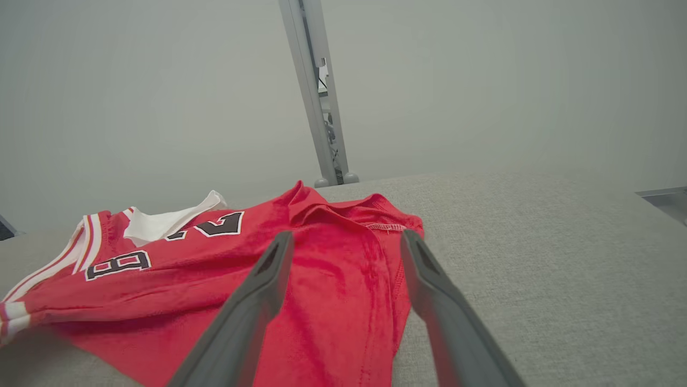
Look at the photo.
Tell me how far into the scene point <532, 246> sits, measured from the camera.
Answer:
Close to 0.224 m.
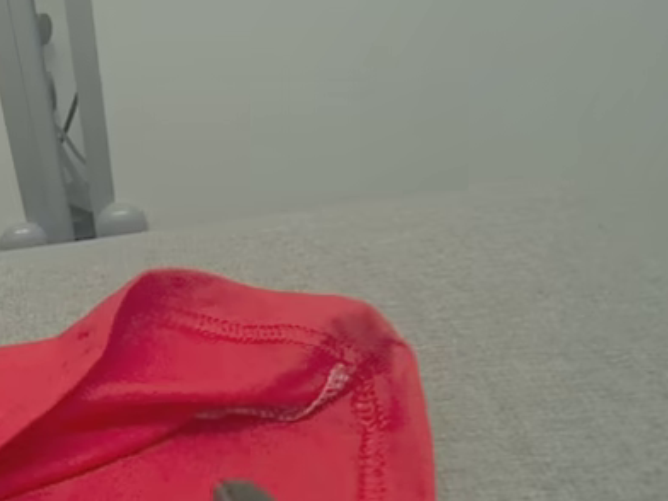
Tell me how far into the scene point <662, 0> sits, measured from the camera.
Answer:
Close to 0.663 m.
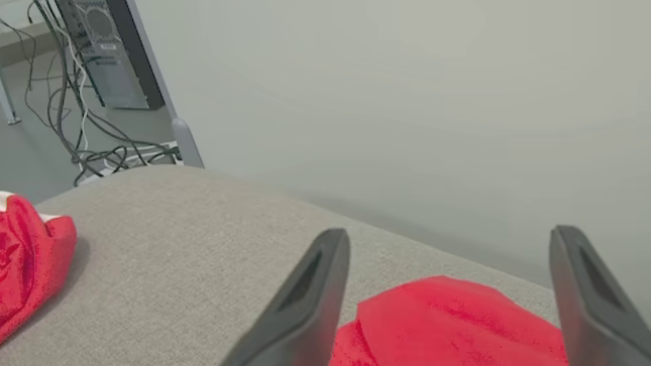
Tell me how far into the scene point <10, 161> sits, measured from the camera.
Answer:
Close to 1.412 m.
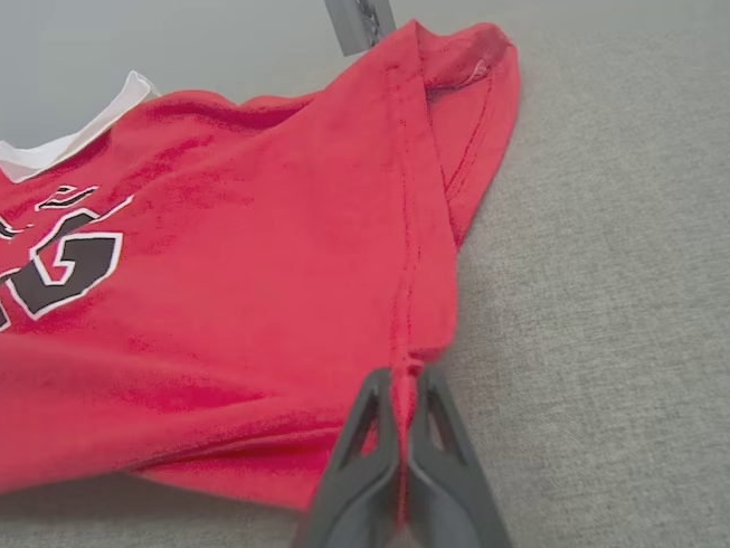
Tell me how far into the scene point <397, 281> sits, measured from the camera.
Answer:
Close to 0.186 m.
